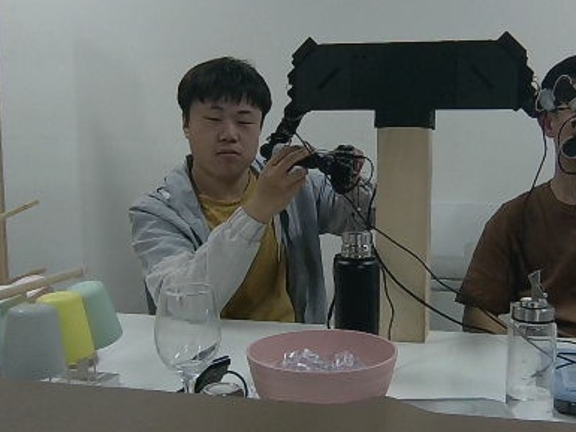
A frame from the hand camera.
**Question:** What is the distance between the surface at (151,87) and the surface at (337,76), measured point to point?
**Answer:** 5.4 feet

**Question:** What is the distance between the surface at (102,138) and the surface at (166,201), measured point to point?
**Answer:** 4.5 feet

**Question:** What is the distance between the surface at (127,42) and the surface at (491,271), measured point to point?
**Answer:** 5.9 feet

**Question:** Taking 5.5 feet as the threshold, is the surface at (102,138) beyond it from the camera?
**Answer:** Yep

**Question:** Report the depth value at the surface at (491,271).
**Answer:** 5.3 feet

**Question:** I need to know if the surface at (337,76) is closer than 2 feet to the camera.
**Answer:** Nope

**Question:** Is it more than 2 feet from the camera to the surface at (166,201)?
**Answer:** Yep

